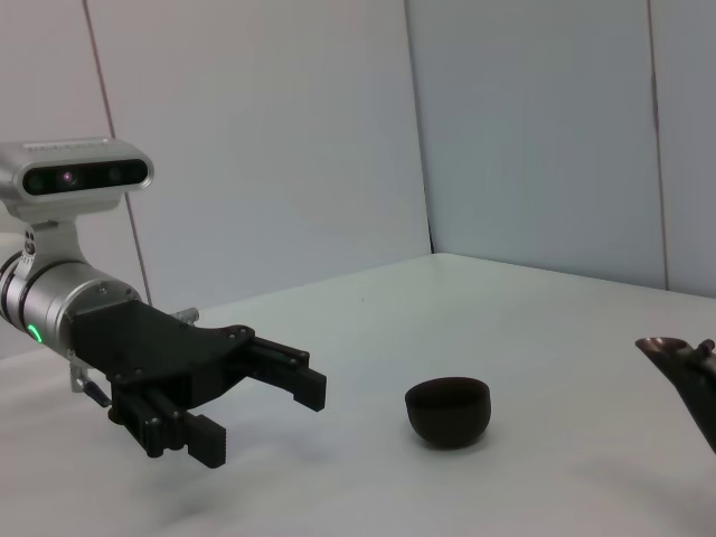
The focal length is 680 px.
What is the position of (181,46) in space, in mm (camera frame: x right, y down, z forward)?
(-207, -252, 770)

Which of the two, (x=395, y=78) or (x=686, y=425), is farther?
(x=395, y=78)

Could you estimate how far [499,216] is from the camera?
0.83 meters

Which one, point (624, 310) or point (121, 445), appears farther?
point (624, 310)

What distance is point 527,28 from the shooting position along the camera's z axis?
2.358 feet

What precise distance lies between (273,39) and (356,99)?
12.8 cm

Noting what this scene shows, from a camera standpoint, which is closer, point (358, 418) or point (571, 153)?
point (358, 418)

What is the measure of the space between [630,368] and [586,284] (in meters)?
0.23

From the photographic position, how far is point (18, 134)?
2.338ft

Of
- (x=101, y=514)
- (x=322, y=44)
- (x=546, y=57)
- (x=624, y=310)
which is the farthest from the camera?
(x=322, y=44)

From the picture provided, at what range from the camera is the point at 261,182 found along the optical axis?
2.755 feet

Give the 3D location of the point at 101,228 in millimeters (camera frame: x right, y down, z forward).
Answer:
(-296, -46, 765)

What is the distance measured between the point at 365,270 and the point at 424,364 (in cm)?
39.5

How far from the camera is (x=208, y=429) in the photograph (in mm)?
327

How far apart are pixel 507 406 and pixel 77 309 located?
0.27 metres

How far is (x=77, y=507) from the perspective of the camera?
39.0 centimetres

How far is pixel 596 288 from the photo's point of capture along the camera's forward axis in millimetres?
687

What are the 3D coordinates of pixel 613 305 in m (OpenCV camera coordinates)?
(0.227, 0.033, 0.625)

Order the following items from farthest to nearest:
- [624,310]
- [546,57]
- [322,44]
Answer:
[322,44]
[546,57]
[624,310]

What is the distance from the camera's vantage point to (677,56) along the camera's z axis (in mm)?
579

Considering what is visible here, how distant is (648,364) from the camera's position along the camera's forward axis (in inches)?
19.01

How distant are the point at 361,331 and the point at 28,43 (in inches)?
17.85

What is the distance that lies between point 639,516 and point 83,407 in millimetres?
425
